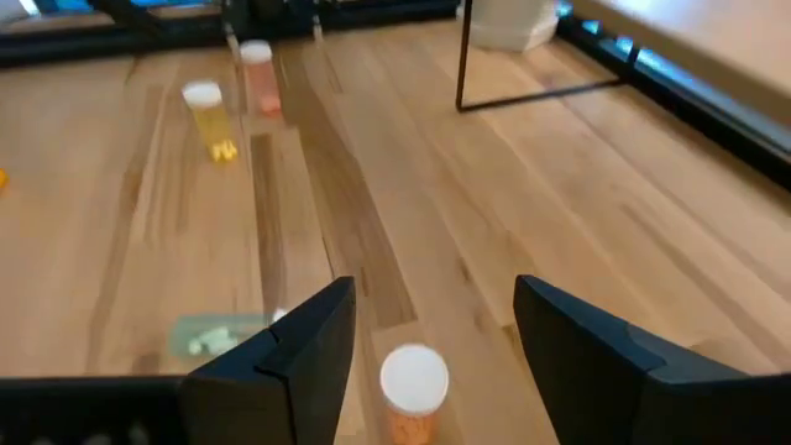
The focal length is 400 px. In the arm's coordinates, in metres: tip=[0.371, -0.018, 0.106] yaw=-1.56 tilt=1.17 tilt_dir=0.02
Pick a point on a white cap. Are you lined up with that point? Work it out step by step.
White cap: at (413, 376)
Spot straight below the gripper: (433, 383)
Gap right in the picture ≈ -0.008 m
Gap up in the picture ≈ 0.003 m
Picture right, in the arm's axes = (cos(yaw), sin(yaw)) = (cos(-1.56), sin(-1.56)) = (0.011, -1.000)
Picture up, in the arm's axes = (-sin(yaw), cos(yaw)) = (1.000, 0.011)
Move = gap right × picture right + gap up × picture up = -0.008 × (0.011, -1.000) + 0.003 × (1.000, 0.011) = (0.003, 0.008) m
Target = tip + move = (0.371, -0.018) + (0.003, 0.008) = (0.374, -0.010) m
Length of the move = √(0.003² + 0.008²) = 0.009 m
Lined up (within 0.02 m)? 0.009 < 0.02, so yes
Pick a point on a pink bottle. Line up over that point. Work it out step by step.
Pink bottle: at (253, 50)
Spot straight below the gripper: (433, 383)
Gap right in the picture ≈ -0.150 m
Gap up in the picture ≈ 0.305 m
Picture right, in the arm's axes = (cos(yaw), sin(yaw)) = (cos(-1.56), sin(-1.56)) = (0.011, -1.000)
Picture up, in the arm's axes = (-sin(yaw), cos(yaw)) = (1.000, 0.011)
Move = gap right × picture right + gap up × picture up = -0.150 × (0.011, -1.000) + 0.305 × (1.000, 0.011) = (0.303, 0.153) m
Target = tip + move = (0.371, -0.018) + (0.303, 0.153) = (0.674, 0.135) m
Length of the move = √(0.303² + 0.153²) = 0.339 m
Lined up already (within 0.02 m)? 0.339 ≥ 0.02, so no
